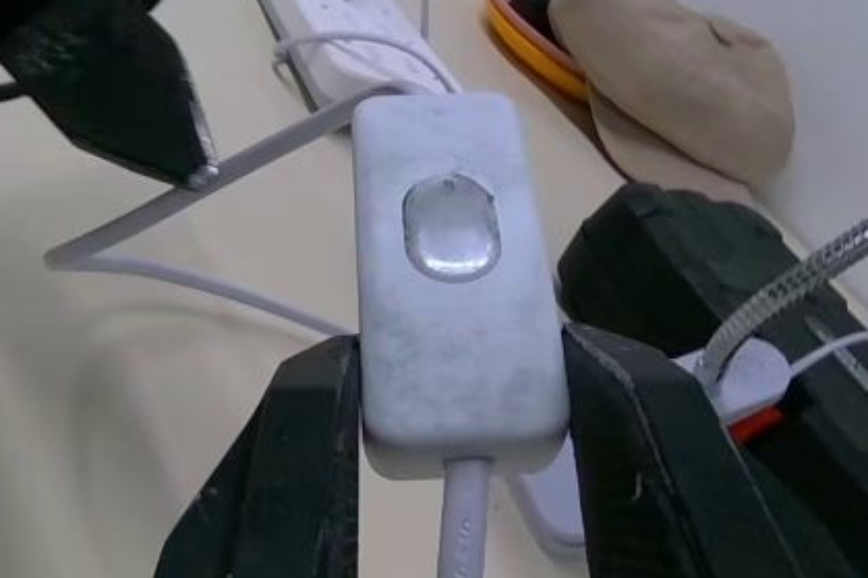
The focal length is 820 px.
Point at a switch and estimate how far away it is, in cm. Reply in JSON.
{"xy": [444, 274], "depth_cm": 10.0}
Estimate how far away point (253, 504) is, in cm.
6.8
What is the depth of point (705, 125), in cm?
60.5
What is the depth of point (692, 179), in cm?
62.3
